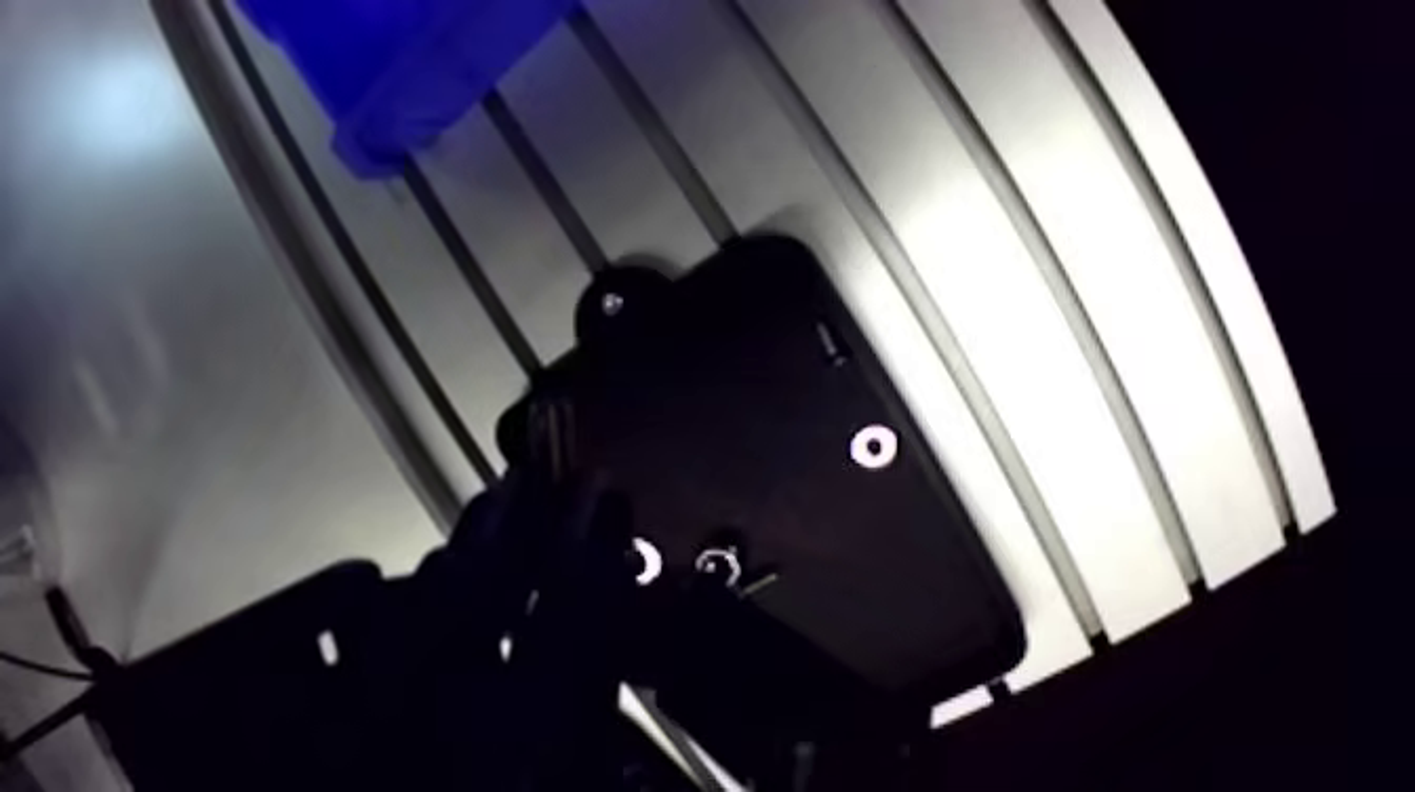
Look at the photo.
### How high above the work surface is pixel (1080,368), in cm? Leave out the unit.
0.0

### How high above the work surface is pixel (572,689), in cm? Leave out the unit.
22.2

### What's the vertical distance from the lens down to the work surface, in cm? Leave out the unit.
30.4

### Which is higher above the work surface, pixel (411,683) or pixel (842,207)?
pixel (411,683)

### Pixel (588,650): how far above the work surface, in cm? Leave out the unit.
21.4

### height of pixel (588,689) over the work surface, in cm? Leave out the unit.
22.1

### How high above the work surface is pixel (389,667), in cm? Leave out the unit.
22.7

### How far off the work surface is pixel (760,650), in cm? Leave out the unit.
20.5

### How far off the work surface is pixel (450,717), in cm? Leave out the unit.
23.2

